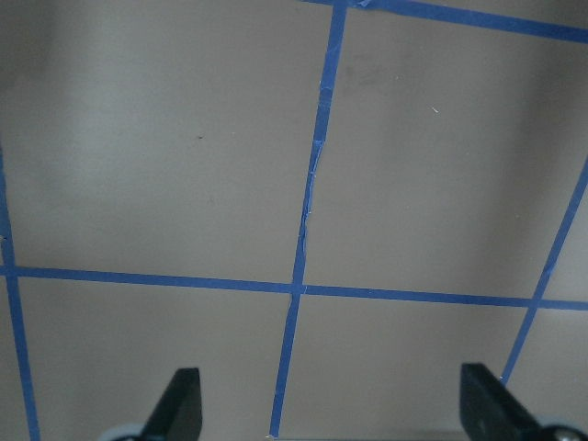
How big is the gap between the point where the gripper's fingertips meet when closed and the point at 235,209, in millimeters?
213

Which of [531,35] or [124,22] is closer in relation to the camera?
[124,22]

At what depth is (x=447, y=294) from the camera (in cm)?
40.4

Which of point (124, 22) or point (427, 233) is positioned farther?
point (427, 233)

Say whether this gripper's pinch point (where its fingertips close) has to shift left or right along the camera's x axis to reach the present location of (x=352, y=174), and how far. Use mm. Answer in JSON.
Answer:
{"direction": "right", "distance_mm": 34}

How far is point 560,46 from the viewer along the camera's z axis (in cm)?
32.4

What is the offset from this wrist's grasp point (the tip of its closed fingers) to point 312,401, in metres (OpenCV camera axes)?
(0.006, 0.128, 0.282)

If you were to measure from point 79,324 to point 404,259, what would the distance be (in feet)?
0.980

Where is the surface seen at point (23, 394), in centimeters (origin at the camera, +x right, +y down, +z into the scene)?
(-26.1, 16.6, 40.7)

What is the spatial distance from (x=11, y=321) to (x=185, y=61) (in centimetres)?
27.5

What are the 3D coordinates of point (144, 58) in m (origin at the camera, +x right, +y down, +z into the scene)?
(-0.107, -0.116, 0.302)

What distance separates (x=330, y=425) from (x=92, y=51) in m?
0.416

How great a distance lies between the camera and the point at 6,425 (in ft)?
1.380

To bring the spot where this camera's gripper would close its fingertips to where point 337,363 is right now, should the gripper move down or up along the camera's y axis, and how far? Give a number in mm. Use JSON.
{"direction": "down", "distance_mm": 83}

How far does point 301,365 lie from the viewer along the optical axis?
1.386 ft

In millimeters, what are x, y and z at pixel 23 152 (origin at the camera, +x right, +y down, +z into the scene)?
(-205, -52, 320)

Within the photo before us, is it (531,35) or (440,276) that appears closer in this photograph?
(531,35)

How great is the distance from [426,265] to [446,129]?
12.4 centimetres

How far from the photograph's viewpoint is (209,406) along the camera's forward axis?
43.3cm

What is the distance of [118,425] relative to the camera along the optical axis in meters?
0.433

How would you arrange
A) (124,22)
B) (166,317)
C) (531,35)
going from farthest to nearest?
(166,317), (531,35), (124,22)

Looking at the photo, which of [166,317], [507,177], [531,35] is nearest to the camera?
[531,35]

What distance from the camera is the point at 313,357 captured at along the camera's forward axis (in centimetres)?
42.0

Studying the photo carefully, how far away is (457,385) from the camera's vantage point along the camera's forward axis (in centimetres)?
45.1

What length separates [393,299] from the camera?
402mm

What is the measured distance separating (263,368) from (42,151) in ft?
0.895

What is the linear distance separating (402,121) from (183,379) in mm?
268
